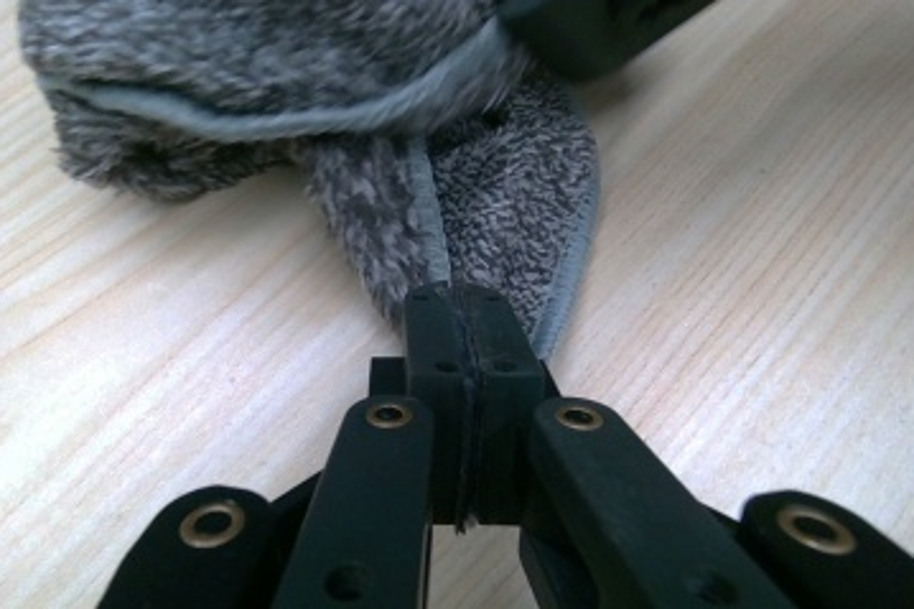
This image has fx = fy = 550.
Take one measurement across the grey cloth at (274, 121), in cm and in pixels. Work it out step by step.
Actual span ≈ 10.3 cm
Opposite edges: (30, 66), (596, 195)
Span in pixels = √((596 − 30)² + (195 − 66)²) = 581 px
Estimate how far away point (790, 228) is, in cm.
12.6
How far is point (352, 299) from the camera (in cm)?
12.3
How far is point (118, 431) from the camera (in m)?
0.113
